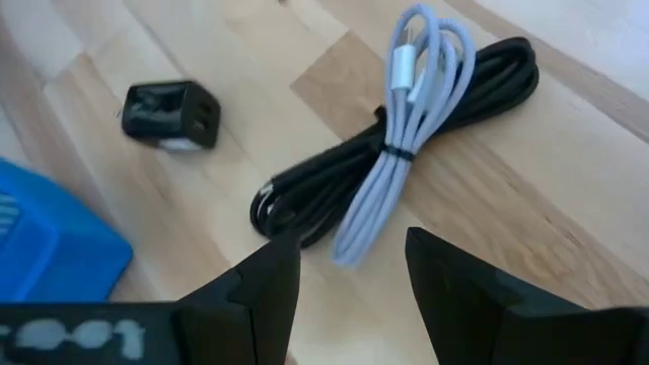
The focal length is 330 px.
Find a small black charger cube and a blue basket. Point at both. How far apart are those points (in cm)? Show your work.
Small black charger cube: pixel (172, 110), depth ≈ 16.9 cm
Blue basket: pixel (66, 254), depth ≈ 14.2 cm
Gap in the image plane ≈ 7.7 cm
Depth gap = 16.9 − 14.2 = 2.7 cm
Straight-line distance = √(gap in the image plane² + depth gap²) = √(7.7² + 2.7²) = 8.2 cm
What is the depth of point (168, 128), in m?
0.168
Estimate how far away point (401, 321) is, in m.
0.149
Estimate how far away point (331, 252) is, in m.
0.165
